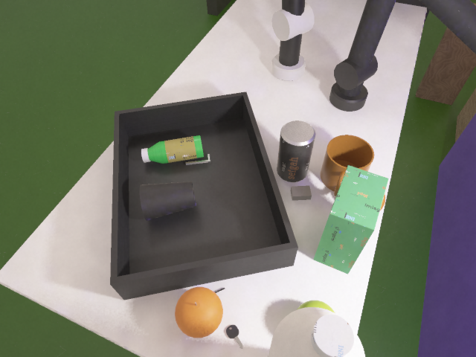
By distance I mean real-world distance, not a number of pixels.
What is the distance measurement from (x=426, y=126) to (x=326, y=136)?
126.5cm

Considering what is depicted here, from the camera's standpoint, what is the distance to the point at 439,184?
60.35 inches

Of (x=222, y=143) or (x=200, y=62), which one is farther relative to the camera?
(x=200, y=62)

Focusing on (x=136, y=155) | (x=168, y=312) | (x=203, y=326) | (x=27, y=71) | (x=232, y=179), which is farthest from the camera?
(x=27, y=71)

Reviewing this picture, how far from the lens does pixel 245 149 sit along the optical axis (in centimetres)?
78.6

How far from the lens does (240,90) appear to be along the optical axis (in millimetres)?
917

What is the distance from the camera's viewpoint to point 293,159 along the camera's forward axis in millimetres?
668

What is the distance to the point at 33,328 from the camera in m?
1.240

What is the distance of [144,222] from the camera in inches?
26.69

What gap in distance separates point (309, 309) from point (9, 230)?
1.558 meters

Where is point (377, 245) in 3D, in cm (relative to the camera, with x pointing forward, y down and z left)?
(139.9, 26.9, -56.5)

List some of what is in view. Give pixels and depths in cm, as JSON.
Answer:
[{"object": "box", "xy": [351, 219], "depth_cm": 49.0}, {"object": "key", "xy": [233, 334], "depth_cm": 55.0}]

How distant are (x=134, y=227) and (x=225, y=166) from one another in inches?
8.95

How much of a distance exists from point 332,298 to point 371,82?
60.2 centimetres

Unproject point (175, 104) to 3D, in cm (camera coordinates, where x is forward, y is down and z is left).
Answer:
(77.7, -16.6, 14.0)

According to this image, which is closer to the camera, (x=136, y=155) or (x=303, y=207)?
(x=303, y=207)

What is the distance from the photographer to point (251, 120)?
741 mm

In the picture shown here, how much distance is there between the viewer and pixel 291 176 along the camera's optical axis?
71.0 centimetres
